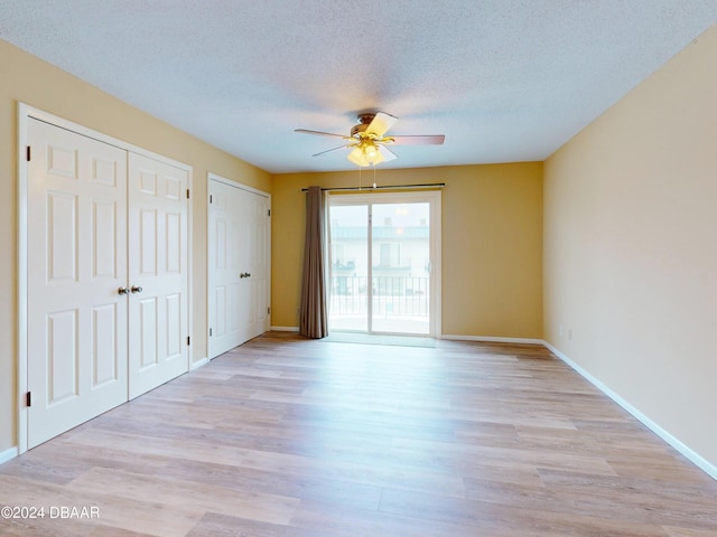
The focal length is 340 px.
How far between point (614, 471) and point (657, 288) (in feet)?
4.05

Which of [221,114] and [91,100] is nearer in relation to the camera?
[91,100]

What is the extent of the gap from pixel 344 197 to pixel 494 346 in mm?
2967

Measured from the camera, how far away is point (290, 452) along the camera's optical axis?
81.4 inches

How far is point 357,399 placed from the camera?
9.28ft

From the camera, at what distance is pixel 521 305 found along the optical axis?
180 inches

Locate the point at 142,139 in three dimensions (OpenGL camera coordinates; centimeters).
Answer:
(-187, 112, -293)

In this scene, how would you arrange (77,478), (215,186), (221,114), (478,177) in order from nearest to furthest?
(77,478) < (221,114) < (215,186) < (478,177)

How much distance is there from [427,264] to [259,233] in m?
2.49

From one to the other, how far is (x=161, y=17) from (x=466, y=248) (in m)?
4.02

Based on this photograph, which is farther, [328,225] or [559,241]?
[328,225]

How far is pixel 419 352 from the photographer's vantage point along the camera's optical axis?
13.6 feet

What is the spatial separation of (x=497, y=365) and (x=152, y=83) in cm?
403

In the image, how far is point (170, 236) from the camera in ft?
10.6

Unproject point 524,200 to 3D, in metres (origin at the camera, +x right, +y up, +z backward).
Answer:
(2.23, 0.91, -4.53)

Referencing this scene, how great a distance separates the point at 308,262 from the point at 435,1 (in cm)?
370

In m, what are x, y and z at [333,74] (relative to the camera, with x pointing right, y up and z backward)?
(-0.17, 1.32, -2.30)

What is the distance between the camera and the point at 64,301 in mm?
2289

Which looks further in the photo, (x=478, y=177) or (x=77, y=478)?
(x=478, y=177)

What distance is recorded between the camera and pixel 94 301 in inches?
98.4

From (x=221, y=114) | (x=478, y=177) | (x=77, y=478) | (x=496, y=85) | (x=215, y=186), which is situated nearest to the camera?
(x=77, y=478)

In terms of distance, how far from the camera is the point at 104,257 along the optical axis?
257 cm

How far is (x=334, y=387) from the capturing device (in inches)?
122
